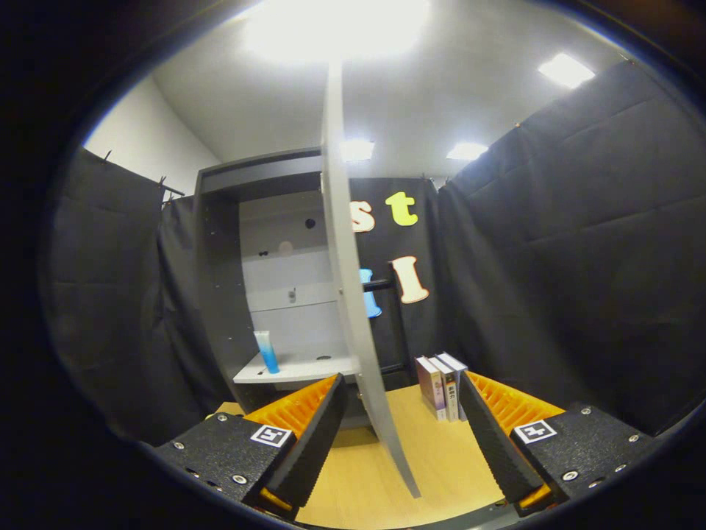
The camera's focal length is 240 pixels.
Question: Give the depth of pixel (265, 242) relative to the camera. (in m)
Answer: About 0.809 m.

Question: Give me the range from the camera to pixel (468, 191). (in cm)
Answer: About 126.7 cm.

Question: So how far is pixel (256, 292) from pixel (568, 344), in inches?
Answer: About 46.2 in.

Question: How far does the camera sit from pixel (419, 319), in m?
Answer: About 1.472 m.

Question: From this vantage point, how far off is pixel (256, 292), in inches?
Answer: About 30.8 in.

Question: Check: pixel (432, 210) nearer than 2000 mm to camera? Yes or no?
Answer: Yes.

